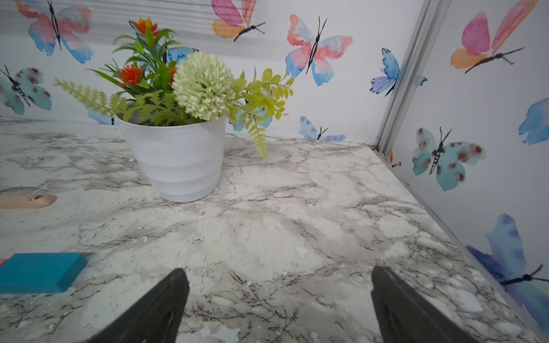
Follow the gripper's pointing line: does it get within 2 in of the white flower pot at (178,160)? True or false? false
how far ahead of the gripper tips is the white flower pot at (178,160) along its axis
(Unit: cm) The white flower pot at (178,160): 14.4 cm.
